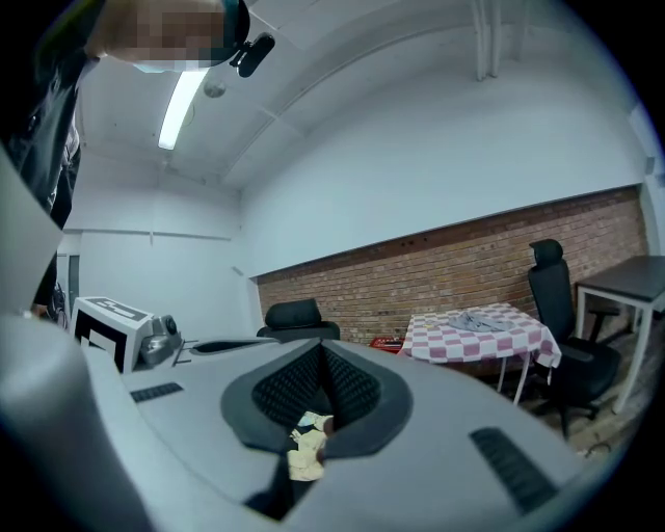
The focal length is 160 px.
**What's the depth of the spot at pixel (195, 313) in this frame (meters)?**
Somewhere near 1.739 meters.

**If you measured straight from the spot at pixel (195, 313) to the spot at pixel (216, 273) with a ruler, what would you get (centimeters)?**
Estimated: 64.6 centimeters.

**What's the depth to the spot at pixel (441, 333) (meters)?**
The camera is 0.745 meters from the spot at pixel (441, 333).

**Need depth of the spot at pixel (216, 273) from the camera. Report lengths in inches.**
The depth is 82.1 inches.

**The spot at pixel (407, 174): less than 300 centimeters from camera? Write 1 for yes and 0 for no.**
1

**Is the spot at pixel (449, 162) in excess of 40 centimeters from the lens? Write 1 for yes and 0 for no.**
1

